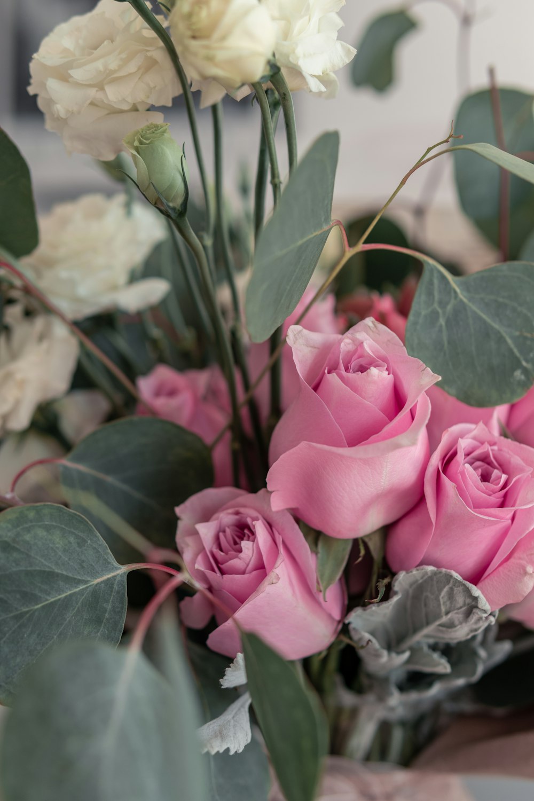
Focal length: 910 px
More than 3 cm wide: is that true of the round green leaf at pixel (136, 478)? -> Yes
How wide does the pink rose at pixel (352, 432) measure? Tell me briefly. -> Measured across, the pink rose at pixel (352, 432) comes to 4.1 cm.
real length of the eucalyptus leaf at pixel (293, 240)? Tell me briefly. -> The actual length of the eucalyptus leaf at pixel (293, 240) is close to 5.6 cm.
